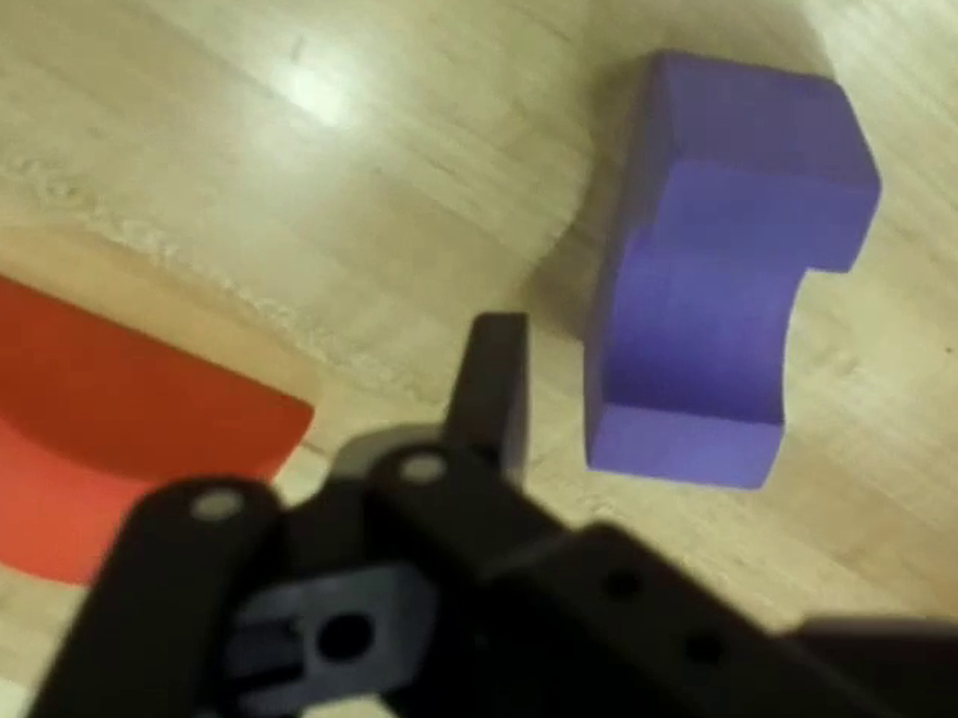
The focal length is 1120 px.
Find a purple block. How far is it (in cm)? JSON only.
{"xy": [750, 188], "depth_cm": 18.4}
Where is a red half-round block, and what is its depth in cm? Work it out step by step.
Pixel: (64, 414)
Endpoints: (37, 574), (139, 334)
Apparent size = sqrt((139 - 37)^2 + (574 - 334)^2) = 261 px
Physical size: about 5.2 cm
Distance from the camera = focal length * physical size / apparent size = 1120 * 5.2 / 261 = 22.3 cm
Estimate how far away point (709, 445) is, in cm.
21.3
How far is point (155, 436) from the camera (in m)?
0.23
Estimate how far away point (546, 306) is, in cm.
24.7
